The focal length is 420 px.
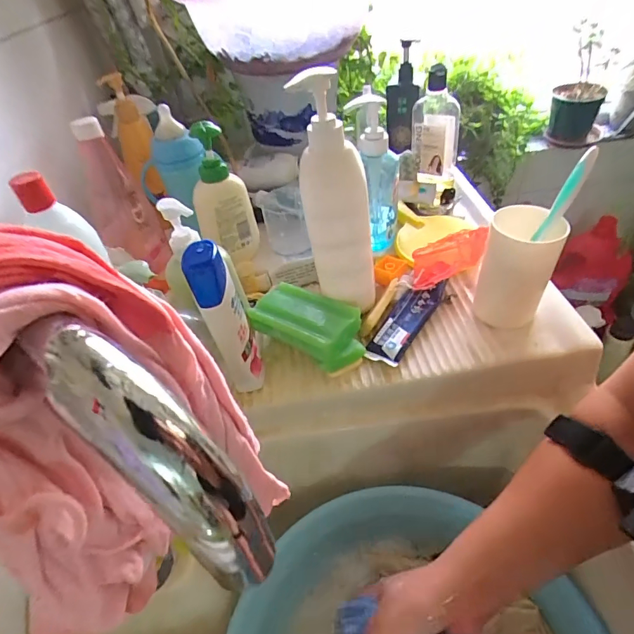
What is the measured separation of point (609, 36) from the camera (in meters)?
1.140

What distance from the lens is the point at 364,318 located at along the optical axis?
0.512 metres

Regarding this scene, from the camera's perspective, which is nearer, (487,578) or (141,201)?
(487,578)

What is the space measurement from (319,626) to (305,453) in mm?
180

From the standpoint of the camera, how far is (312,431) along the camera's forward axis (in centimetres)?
46.3

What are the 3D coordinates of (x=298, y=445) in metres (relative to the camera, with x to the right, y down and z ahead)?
(-0.020, 0.143, 0.472)

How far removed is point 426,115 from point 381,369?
433mm

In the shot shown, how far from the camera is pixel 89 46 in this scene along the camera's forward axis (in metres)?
0.665

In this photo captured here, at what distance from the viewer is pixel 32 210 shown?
360 millimetres

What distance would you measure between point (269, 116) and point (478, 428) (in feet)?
2.035

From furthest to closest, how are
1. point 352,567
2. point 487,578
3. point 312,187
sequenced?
point 352,567 > point 312,187 > point 487,578

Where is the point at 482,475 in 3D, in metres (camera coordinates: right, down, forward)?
(0.207, 0.199, 0.530)

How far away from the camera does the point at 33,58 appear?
22.12 inches

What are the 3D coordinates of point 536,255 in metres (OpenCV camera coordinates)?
(0.206, -0.057, 0.397)

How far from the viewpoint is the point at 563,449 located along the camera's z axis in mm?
328

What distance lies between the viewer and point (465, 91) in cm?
111.5

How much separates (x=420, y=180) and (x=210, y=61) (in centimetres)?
40.9

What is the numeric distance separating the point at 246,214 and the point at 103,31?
0.390m

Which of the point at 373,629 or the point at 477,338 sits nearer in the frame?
the point at 373,629

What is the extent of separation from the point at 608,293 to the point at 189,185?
1517 millimetres

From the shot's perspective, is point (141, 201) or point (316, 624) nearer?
point (316, 624)

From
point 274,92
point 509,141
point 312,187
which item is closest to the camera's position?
point 312,187

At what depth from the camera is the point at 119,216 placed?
55.3 centimetres
